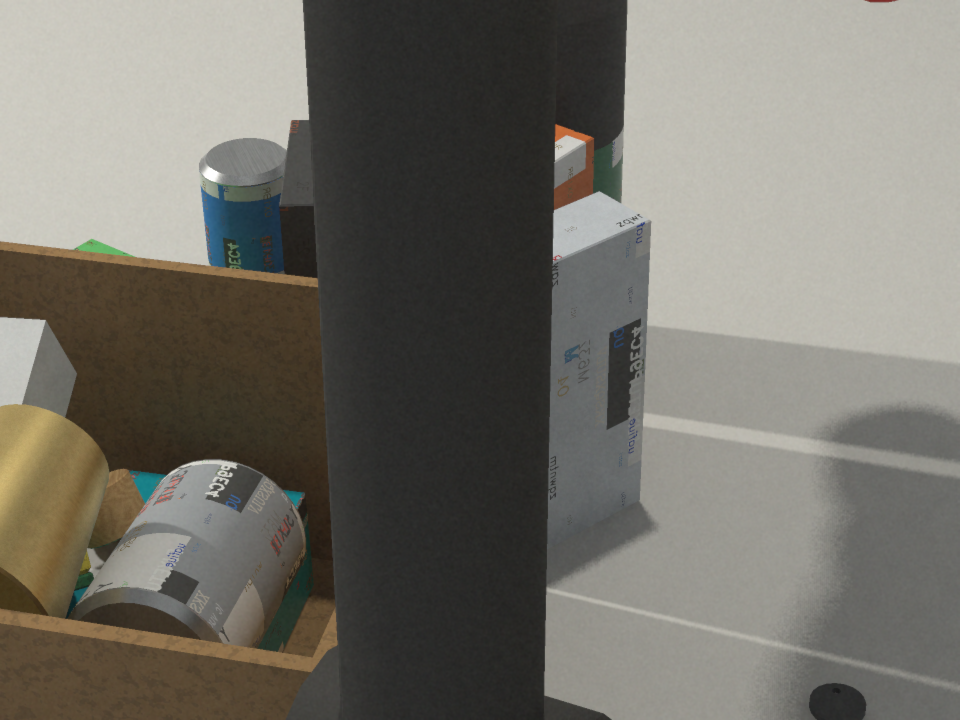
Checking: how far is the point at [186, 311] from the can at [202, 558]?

18.1cm.

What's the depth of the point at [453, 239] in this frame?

51.1cm.

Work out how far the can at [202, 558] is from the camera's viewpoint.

82.4cm.

